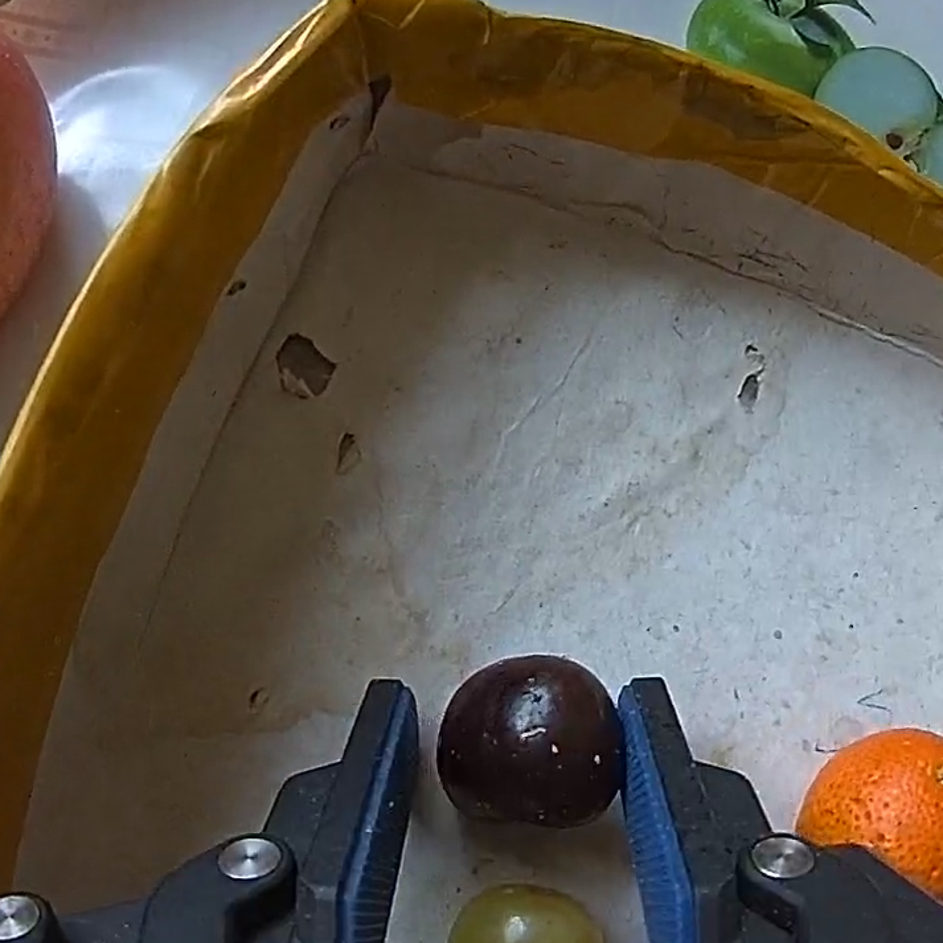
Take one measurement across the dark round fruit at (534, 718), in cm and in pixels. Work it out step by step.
Actual size ≈ 2.4 cm
Opposite edges: (523, 821), (541, 655)
Size in pixels = √((541 - 523)² + (821 - 655)²) = 167 px
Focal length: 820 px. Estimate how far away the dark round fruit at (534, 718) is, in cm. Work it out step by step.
Depth = focal length · actual size / size in pixels = 820 · 2.4 / 167 = 11.8 cm
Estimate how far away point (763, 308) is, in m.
0.160
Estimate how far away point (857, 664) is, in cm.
14.3
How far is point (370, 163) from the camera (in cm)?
15.0
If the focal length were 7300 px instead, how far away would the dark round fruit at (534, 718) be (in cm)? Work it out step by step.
Depth = focal length · actual size / size in pixels = 7300 · 2.4 / 167 = 104.9 cm
